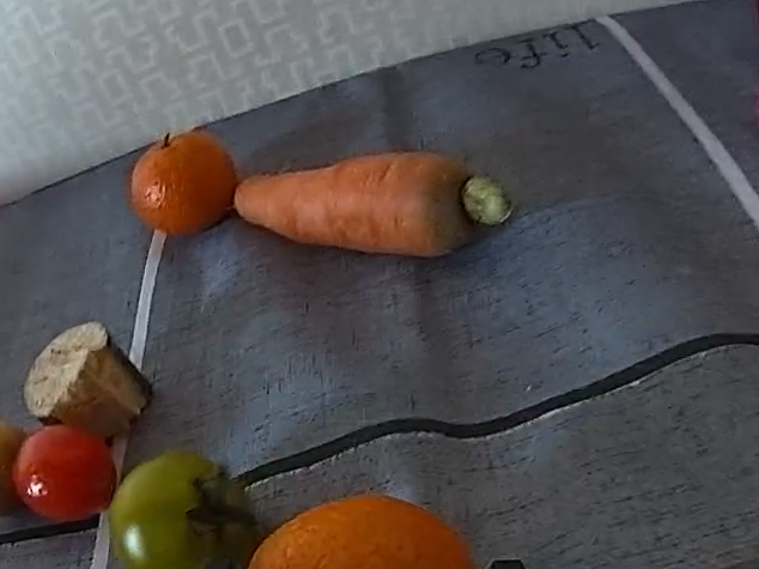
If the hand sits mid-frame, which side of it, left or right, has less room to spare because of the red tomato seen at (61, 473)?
left

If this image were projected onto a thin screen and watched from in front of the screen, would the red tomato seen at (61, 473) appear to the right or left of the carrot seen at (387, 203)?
left

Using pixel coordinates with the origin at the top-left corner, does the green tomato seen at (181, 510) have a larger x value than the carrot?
no

